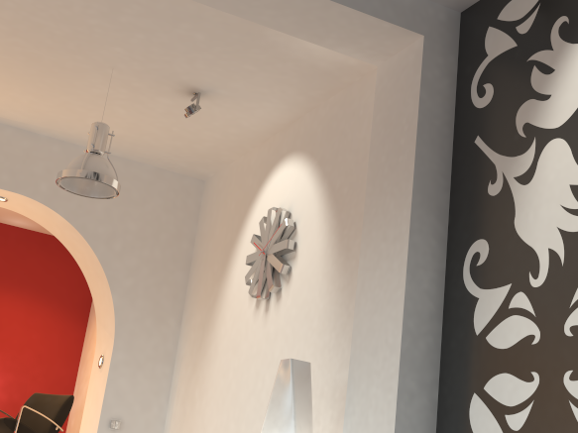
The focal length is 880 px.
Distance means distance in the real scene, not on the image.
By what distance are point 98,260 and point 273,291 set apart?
182 centimetres

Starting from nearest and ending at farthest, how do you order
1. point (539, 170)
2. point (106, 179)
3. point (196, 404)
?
point (539, 170), point (106, 179), point (196, 404)

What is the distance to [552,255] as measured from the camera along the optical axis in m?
3.36

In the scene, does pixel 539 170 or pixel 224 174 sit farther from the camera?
pixel 224 174

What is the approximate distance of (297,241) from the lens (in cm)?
532

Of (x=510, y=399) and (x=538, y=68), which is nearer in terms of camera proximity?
(x=510, y=399)

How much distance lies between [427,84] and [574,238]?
1155 millimetres

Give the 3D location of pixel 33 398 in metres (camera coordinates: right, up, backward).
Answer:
(-2.46, -1.75, -8.41)

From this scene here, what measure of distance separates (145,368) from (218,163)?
1.63 metres

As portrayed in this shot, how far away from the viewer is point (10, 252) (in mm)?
9245

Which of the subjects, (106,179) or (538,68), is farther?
(106,179)

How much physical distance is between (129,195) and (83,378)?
300 centimetres

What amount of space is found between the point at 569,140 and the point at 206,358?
136 inches

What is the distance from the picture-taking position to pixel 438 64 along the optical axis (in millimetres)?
4178

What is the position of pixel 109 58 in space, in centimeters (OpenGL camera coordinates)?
(-109, 96, -523)

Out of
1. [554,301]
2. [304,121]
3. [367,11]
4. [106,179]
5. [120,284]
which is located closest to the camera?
[554,301]

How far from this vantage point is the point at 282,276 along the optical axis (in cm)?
540

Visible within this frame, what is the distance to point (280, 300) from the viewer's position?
5339mm

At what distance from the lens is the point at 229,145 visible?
634 centimetres

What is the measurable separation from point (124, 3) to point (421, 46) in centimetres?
159

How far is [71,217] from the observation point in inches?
259

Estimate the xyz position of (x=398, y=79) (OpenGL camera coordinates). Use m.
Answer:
(0.53, 0.67, -4.30)

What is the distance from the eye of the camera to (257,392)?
531 centimetres
